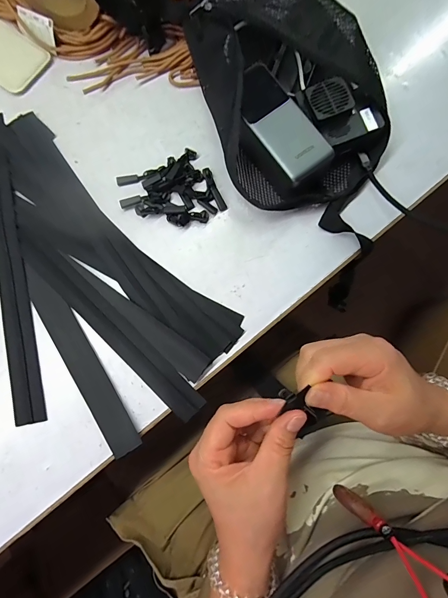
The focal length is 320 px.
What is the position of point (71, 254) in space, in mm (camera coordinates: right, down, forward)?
(-165, -47, 345)

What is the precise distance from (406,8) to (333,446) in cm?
55.5

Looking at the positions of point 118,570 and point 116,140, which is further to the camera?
point 118,570

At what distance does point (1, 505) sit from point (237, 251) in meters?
0.341

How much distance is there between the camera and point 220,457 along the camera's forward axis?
0.231 metres

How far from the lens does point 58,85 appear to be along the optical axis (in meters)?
0.389

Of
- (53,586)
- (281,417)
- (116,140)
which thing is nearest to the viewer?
(281,417)

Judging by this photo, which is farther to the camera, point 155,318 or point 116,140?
point 116,140

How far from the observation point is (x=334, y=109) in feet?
1.133

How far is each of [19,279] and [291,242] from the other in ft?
0.975

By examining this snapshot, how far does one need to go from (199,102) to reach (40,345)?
329 millimetres

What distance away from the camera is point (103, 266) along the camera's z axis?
0.345m

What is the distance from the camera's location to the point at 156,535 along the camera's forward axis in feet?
1.272

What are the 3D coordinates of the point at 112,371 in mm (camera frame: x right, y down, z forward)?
(-114, 74, 323)

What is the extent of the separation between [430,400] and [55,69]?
519 millimetres

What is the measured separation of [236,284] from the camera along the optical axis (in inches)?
13.83

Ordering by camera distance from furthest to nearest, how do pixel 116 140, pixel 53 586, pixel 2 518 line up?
pixel 53 586, pixel 116 140, pixel 2 518

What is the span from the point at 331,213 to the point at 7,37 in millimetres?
441

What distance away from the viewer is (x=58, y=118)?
1.242 feet

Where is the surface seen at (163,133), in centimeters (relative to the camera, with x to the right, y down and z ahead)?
(-7.1, -19.4, 38.6)

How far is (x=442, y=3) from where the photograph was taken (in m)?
0.442

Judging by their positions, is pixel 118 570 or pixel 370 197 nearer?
pixel 370 197

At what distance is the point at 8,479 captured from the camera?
0.970 ft
